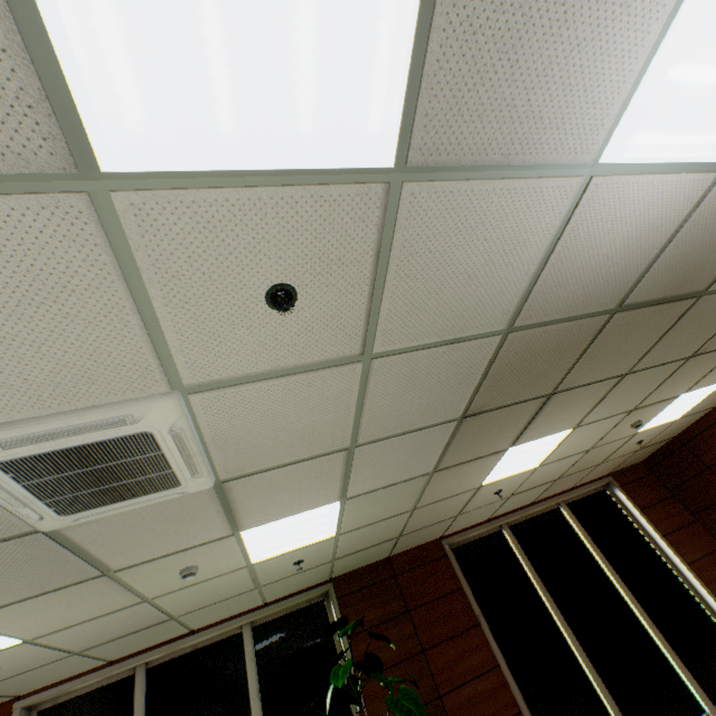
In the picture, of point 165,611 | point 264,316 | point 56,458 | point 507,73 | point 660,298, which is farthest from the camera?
point 165,611

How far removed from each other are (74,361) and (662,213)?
10.2 feet

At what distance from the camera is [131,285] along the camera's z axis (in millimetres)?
1334

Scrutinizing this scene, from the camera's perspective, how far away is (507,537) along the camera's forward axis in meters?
6.51

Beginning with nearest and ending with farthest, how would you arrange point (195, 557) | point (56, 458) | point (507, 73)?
point (507, 73) < point (56, 458) < point (195, 557)

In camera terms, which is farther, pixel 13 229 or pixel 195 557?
pixel 195 557

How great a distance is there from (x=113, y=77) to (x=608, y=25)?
1.60 meters

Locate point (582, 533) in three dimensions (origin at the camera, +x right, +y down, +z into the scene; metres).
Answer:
(4.17, 3.26, 6.66)

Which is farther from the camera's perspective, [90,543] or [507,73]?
[90,543]

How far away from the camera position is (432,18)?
107cm

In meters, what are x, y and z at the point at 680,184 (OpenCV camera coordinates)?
(1.75, -0.95, 1.95)

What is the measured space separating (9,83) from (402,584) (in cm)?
661

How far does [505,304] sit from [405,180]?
43.5 inches

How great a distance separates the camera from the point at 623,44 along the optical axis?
1.31 metres

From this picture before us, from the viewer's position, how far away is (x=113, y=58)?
0.90 metres

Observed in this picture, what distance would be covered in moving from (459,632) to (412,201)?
6227mm

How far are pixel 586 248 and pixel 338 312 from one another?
4.93 feet

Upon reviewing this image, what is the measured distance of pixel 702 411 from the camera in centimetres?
625

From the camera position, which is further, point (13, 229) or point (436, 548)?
point (436, 548)

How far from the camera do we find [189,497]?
98.4 inches

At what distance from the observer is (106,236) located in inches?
46.5

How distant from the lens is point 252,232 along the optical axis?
52.5 inches

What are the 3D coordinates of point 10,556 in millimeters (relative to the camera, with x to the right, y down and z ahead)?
(-2204, 1260, 2271)
